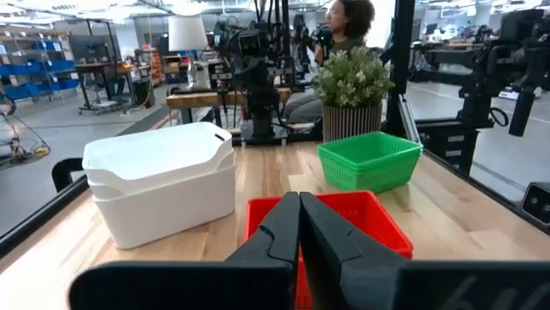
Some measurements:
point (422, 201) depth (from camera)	18 in
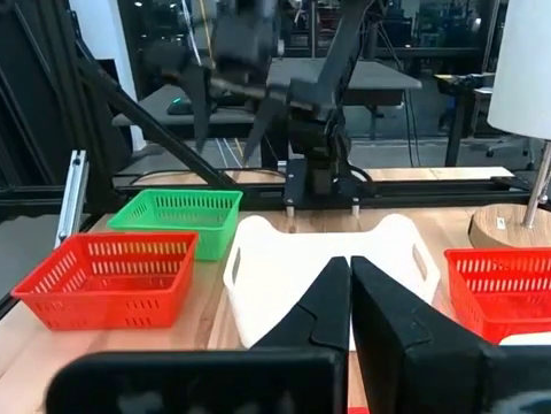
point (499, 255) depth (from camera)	15 in
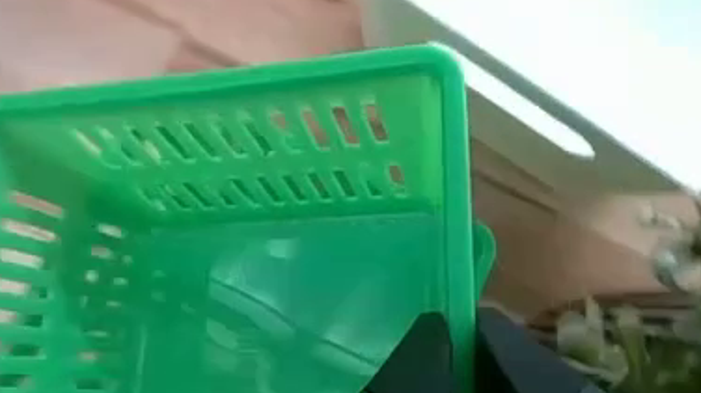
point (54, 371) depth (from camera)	6 in
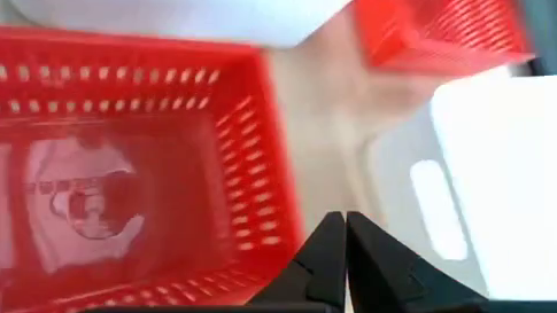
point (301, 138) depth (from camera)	10 in
